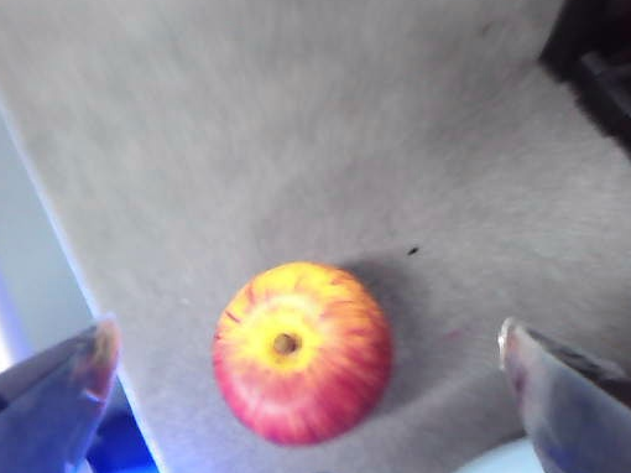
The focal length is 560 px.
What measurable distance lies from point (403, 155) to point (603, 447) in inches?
7.79

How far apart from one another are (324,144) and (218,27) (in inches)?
3.79

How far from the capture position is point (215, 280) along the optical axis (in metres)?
0.278

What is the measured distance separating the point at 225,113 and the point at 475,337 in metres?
0.172

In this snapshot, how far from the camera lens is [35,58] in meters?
0.329

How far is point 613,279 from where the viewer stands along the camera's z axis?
0.824 ft

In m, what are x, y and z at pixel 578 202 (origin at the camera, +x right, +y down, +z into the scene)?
(0.123, -0.016, 0.261)

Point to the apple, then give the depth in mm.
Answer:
(302,351), 200 mm

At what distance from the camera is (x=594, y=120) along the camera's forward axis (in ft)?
0.883

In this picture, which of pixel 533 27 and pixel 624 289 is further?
pixel 533 27

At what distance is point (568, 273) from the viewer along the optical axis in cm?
25.4

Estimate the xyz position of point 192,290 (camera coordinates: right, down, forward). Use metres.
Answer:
(-0.061, 0.027, 0.279)

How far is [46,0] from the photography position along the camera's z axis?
339 millimetres

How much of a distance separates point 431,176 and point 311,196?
60 mm

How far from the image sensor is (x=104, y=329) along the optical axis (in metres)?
0.122

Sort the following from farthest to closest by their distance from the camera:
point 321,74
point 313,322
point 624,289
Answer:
point 321,74, point 624,289, point 313,322

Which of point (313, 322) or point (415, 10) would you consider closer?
point (313, 322)

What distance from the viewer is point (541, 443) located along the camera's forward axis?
4.60 inches
